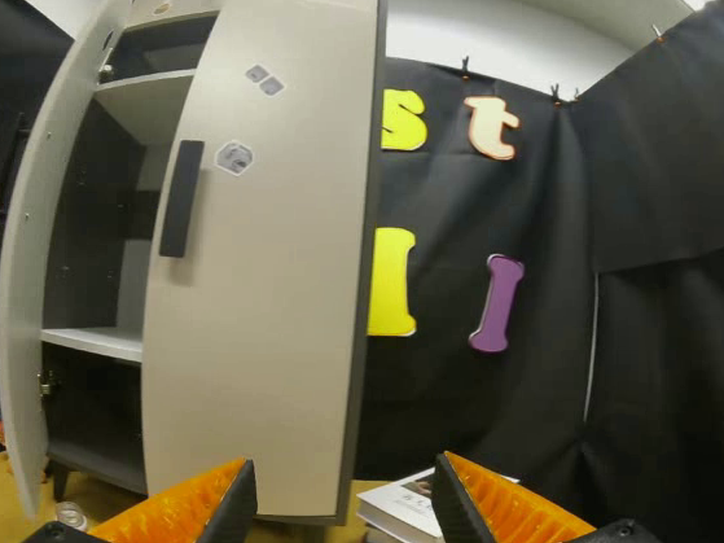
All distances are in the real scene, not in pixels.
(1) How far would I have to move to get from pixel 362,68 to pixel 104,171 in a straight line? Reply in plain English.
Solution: Pixel 104,171 lies at a distance from pixel 362,68 of about 508 mm.
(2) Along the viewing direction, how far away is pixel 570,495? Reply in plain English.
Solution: As far as I can tell, pixel 570,495 is 903 mm from the camera.
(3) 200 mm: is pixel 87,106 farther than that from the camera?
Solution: yes
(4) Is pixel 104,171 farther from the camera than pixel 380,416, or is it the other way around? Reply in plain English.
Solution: For pixel 104,171 versus pixel 380,416, the deeper object is pixel 380,416.
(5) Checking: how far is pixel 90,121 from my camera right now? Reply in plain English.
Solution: In camera coordinates, pixel 90,121 has a depth of 494 mm.
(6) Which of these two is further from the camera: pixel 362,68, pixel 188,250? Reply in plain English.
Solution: Comparing pixel 188,250 and pixel 362,68, the more distant object is pixel 362,68.
